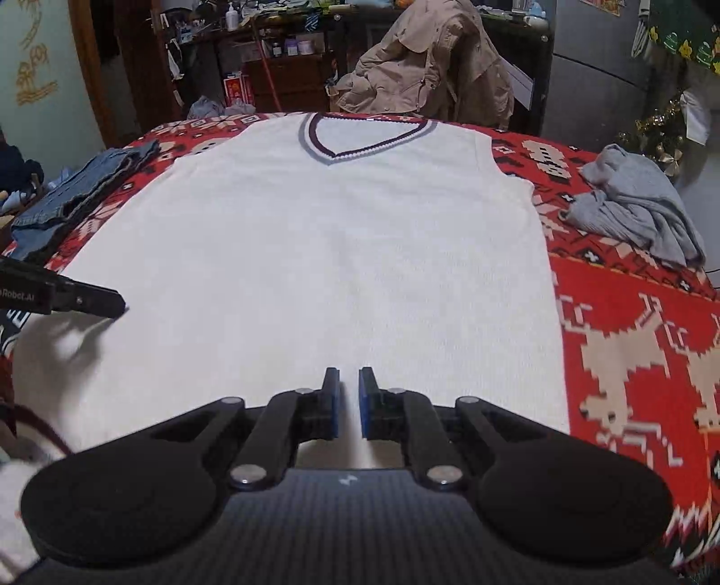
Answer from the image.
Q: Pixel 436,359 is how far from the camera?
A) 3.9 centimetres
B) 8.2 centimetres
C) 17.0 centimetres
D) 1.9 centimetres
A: C) 17.0 centimetres
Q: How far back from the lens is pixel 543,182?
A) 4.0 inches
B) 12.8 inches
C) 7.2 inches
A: B) 12.8 inches
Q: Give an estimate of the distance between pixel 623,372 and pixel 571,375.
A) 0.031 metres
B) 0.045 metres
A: B) 0.045 metres
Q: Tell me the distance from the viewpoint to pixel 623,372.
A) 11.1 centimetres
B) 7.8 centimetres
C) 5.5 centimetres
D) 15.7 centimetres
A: D) 15.7 centimetres
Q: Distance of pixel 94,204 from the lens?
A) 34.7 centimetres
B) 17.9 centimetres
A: A) 34.7 centimetres
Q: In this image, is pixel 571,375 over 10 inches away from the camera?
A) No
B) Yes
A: A) No
